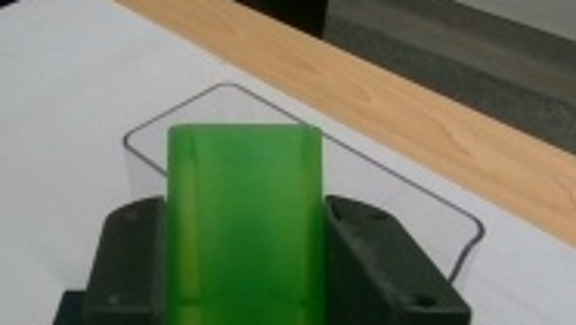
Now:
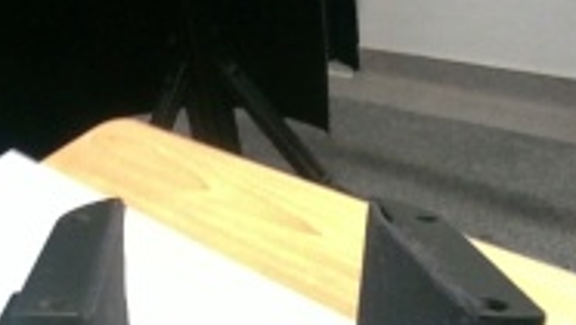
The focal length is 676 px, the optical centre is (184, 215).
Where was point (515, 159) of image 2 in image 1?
[480, 96]
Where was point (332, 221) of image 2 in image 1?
[331, 66]
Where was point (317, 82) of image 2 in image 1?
out of view
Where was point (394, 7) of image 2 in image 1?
out of view
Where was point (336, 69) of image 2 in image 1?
out of view
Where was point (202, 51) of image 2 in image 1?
out of view
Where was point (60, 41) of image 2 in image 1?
out of view
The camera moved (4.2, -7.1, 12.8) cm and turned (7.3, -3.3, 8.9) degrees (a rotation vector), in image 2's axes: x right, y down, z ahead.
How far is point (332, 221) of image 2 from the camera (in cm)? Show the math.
Same point in image 1: (331, 66)
Lens distortion: small
Without the rotation = (331, 66) rotated by (-7.3, 3.3, -8.9) degrees = (350, 129)
Shift in y = 129 - 221 = -92 px
Pixels from centre = 129 - 215 = -86 px
Depth = (focal length × move down - pixels from centre × move ahead) / shift = (676 × (-7.1) - (-86) × 12.8) / (-92) = (-4799.6 - (-1100.8)) / (-92) = -3698.8 / (-92) = 40.2 cm
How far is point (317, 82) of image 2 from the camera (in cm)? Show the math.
Same point in image 1: out of view, so can't triangulate
Depth by eye ≈ 143.2 cm
